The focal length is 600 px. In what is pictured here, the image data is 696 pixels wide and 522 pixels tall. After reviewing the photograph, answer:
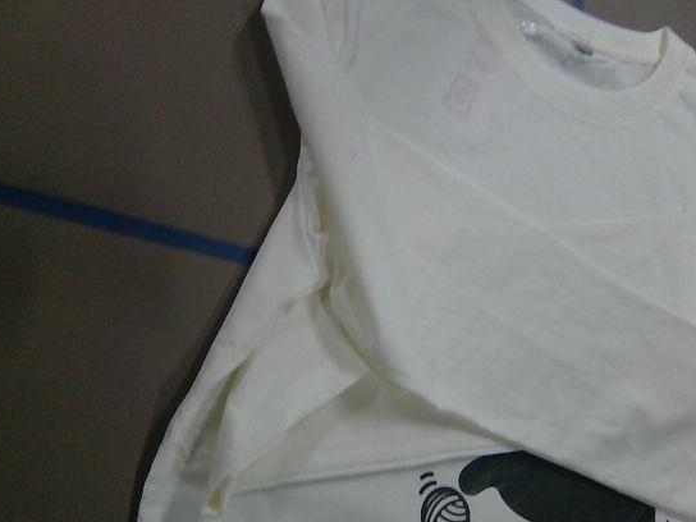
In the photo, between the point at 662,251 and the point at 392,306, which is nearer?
the point at 392,306

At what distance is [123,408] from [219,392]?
0.04 meters

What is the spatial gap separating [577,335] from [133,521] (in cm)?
27.8

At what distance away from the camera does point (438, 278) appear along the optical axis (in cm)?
34.8

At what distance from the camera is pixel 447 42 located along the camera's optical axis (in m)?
0.39

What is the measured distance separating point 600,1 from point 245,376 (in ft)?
1.27

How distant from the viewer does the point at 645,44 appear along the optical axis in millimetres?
464

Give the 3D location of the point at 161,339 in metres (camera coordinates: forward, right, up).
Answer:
(0.284, -0.089, -0.038)

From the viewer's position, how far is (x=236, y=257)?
0.31 meters

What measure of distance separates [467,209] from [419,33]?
0.382ft

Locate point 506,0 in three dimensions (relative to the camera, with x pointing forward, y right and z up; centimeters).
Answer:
(41.5, 11.0, 18.1)

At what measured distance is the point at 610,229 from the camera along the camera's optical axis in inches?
16.15

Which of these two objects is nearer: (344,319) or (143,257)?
(143,257)

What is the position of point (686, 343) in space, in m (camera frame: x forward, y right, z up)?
(0.411, 0.235, -0.057)

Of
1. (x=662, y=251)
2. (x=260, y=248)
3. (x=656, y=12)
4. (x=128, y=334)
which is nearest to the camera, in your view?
(x=128, y=334)

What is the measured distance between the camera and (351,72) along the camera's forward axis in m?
0.35

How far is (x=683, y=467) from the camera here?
39.4 cm

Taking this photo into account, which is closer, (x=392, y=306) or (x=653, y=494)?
(x=392, y=306)

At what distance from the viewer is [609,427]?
37.4 centimetres

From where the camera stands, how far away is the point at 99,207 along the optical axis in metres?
0.28

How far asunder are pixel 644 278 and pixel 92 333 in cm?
35.2

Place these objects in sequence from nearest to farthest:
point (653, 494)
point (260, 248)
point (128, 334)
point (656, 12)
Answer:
point (128, 334), point (260, 248), point (653, 494), point (656, 12)

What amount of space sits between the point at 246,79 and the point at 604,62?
27.5 cm
